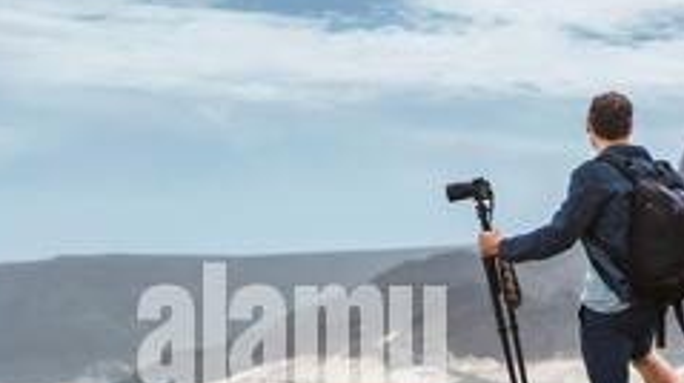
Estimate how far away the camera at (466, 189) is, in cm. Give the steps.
Edge pixels: (445, 191), (492, 189)
True span ≈ 26.1 cm
Apparent span = √((492 - 445)² + (191 - 189)²) = 47 px
Focal length ≈ 1530 px
Distance = focal length × true span / apparent span = 1530 × 26.1 / 47 = 849.6 cm
